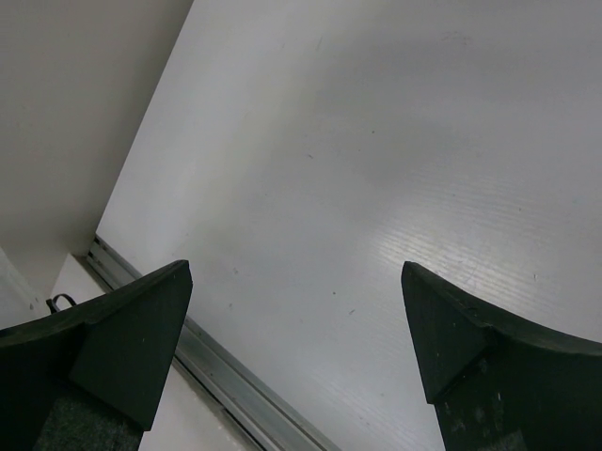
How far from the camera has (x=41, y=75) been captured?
23.49 inches

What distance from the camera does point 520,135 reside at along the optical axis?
292 mm

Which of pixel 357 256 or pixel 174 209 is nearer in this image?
pixel 357 256

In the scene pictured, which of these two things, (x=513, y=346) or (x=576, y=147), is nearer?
(x=513, y=346)

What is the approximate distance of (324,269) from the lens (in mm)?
368

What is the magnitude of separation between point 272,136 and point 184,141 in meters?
0.19

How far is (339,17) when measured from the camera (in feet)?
1.47

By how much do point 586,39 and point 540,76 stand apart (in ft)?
0.12

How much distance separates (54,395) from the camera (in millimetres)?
72

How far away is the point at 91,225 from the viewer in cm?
71.8

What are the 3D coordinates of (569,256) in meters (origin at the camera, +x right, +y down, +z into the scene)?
(0.180, 0.023, 0.253)

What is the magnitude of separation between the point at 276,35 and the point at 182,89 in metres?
0.21

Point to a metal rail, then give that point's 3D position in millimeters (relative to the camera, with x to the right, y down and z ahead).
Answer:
(236, 385), at (-79, 176, 397)

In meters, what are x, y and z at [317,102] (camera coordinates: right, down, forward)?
(0.009, -0.140, 0.432)

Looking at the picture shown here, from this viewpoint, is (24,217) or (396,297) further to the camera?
(24,217)

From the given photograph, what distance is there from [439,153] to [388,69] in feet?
0.39

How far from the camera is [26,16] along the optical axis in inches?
22.21

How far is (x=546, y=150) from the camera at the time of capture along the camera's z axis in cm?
27.8
